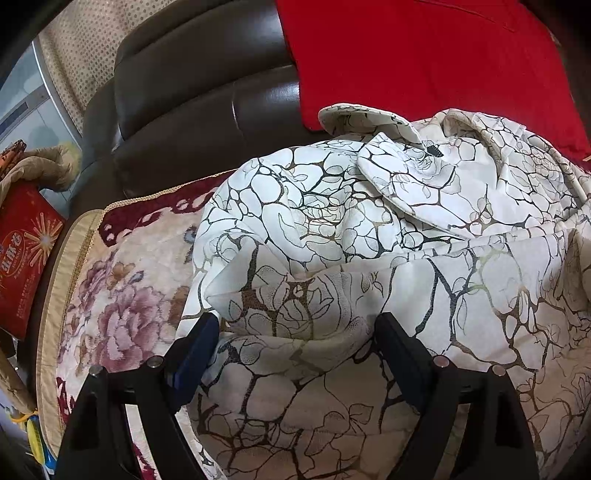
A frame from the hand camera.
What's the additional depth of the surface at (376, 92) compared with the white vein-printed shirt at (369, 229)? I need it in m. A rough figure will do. 0.13 m
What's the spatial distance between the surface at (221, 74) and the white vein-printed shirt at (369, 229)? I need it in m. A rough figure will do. 0.42 m
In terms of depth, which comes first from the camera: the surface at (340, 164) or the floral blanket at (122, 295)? The surface at (340, 164)
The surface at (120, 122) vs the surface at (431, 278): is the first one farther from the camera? Yes
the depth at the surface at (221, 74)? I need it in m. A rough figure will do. 0.31 m
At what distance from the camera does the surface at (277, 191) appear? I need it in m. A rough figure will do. 0.16 m
